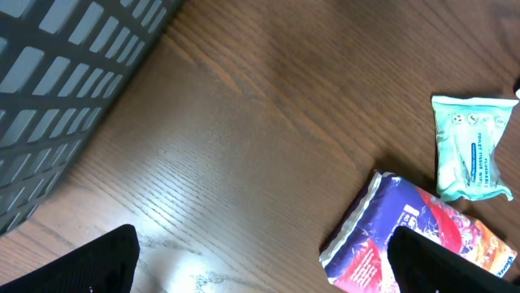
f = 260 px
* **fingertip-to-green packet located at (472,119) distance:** 31.4 cm
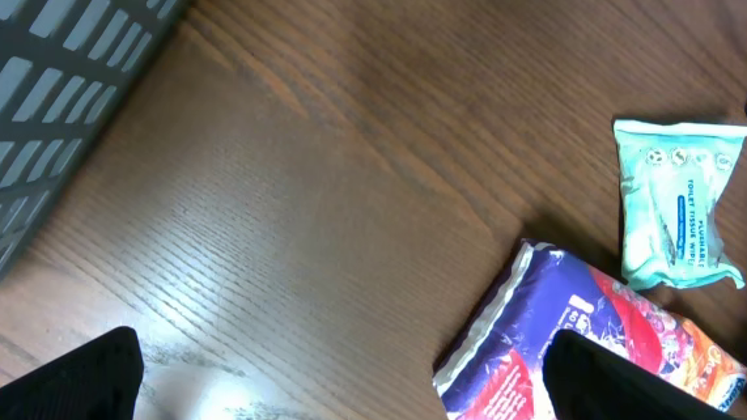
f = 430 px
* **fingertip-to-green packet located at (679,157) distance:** 31.4 cm
